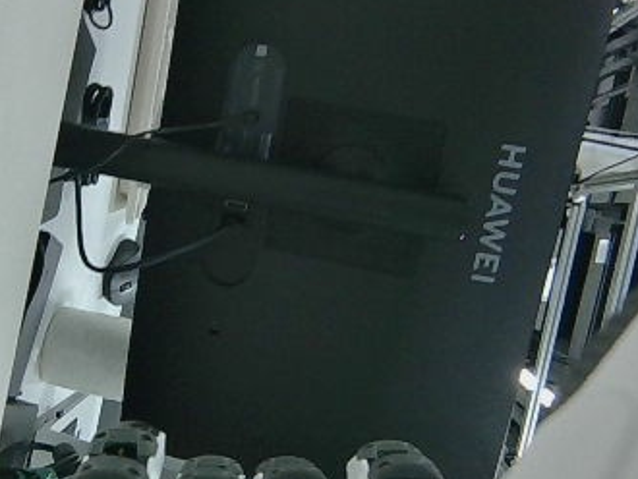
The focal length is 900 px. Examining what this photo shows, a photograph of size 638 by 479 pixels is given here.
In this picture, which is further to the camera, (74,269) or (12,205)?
(74,269)

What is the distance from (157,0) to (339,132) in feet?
1.105

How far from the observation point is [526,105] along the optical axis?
0.677m

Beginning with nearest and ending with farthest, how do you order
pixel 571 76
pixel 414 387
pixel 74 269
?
pixel 571 76 → pixel 414 387 → pixel 74 269

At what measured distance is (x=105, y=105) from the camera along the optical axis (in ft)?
2.724

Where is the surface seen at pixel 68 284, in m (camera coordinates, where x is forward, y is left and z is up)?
(0.882, 0.252, -0.046)

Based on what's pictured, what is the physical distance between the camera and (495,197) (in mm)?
688

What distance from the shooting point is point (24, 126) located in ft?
1.495

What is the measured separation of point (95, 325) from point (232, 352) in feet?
0.633

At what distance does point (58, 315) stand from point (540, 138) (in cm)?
47.6

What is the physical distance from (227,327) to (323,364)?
0.274 ft

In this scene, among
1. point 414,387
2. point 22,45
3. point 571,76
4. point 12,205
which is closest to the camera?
point 22,45

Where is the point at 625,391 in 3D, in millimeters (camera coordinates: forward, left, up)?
(89, -29, -15)

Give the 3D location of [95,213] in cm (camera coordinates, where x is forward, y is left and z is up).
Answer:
(91.0, 23.1, 2.7)

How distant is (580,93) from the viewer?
0.676 metres

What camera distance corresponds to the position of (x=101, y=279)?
3.315 feet

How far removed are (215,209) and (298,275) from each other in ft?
0.275

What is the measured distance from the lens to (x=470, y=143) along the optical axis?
2.239 feet

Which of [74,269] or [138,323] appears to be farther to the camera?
[74,269]

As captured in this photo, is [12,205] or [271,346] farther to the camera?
[271,346]

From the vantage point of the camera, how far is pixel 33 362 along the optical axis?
2.704ft

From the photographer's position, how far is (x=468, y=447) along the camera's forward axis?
2.393 feet

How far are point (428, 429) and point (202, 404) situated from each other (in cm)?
18.6
